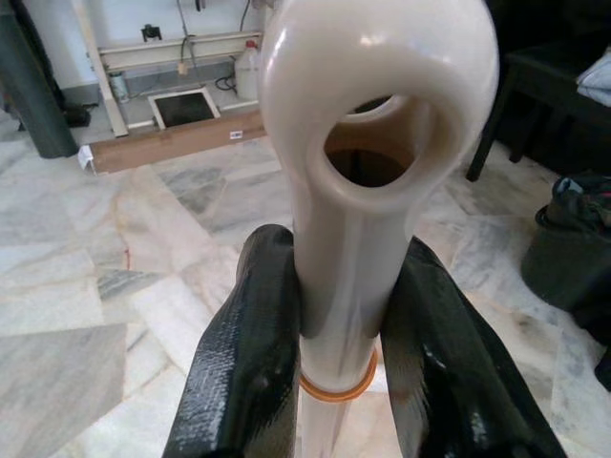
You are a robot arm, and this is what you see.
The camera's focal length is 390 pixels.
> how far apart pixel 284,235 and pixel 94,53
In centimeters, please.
They're about 166.5 centimeters apart.
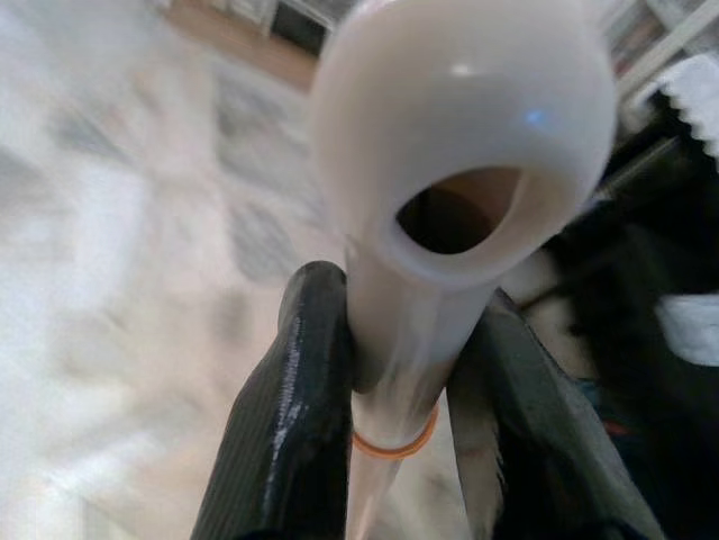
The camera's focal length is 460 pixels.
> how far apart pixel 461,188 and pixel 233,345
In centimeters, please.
They're about 87.3 centimeters apart.
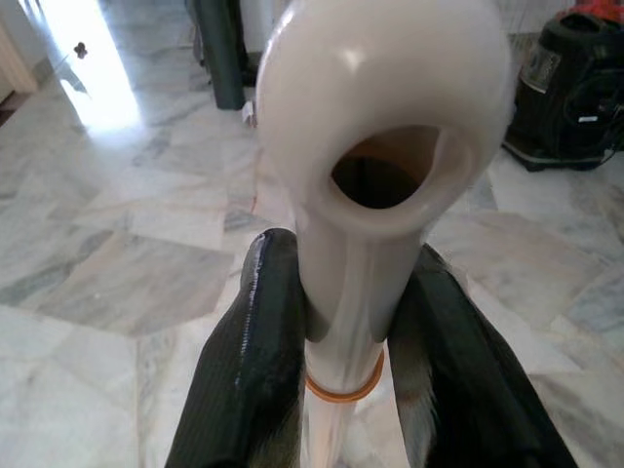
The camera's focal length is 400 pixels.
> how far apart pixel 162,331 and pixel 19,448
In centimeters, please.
They're about 32.6 centimeters apart.
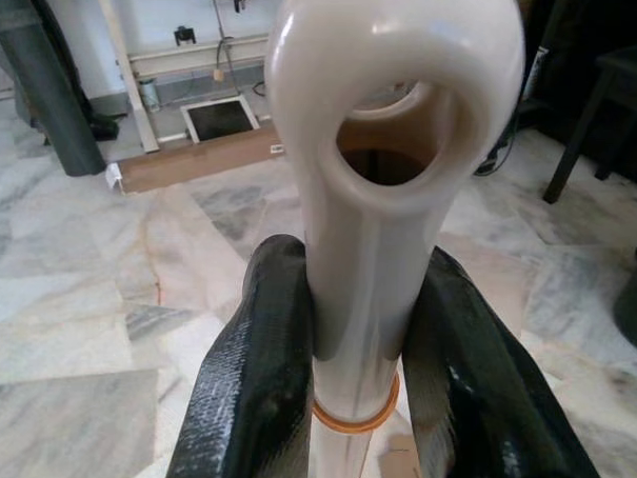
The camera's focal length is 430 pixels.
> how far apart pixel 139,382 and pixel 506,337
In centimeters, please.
They're about 95.0 centimeters apart.
